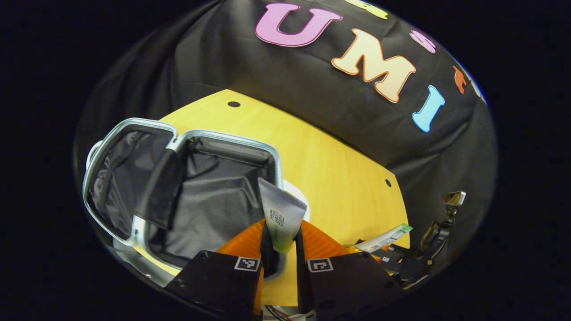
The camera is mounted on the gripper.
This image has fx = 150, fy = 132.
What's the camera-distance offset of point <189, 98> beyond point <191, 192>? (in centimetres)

40.9 centimetres

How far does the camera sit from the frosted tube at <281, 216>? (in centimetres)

9.5 centimetres

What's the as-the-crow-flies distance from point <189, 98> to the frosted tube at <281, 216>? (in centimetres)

94.3 centimetres

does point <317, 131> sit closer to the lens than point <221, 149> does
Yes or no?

no

